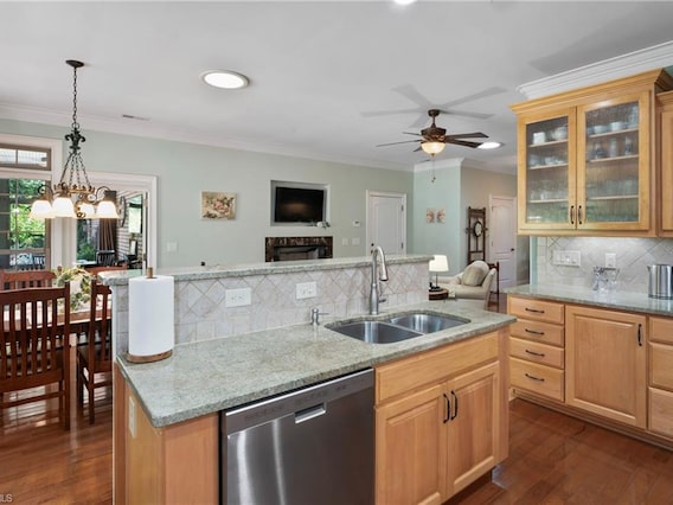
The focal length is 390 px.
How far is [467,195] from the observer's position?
701cm

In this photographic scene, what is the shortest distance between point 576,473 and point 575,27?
8.63 ft

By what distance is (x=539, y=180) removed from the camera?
10.1 ft

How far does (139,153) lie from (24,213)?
1.34 meters

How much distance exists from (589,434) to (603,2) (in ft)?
8.69

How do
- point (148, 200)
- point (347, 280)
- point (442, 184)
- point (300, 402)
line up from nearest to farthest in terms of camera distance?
point (300, 402)
point (347, 280)
point (148, 200)
point (442, 184)

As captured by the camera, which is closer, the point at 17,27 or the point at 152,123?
the point at 17,27

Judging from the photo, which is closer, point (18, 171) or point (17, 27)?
point (17, 27)

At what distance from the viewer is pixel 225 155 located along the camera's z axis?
5368 millimetres

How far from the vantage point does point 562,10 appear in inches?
85.0

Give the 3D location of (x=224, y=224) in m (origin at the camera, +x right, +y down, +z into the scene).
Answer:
(-1.56, -0.39, 5.38)

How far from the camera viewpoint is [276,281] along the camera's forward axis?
74.1 inches

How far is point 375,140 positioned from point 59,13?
3.80 meters

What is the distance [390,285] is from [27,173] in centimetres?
414

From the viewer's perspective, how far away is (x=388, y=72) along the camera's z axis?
307cm

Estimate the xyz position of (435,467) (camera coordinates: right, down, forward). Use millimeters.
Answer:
(445, 965, 1724)

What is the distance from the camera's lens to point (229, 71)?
3.06 m

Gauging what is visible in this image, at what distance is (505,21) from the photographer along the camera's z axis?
7.54ft

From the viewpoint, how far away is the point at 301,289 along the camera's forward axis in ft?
6.44

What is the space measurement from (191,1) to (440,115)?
112 inches

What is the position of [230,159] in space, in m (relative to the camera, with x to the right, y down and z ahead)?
(-1.48, -1.30, 5.41)

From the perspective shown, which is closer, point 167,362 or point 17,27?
point 167,362

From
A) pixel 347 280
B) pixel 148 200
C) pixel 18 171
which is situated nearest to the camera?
pixel 347 280
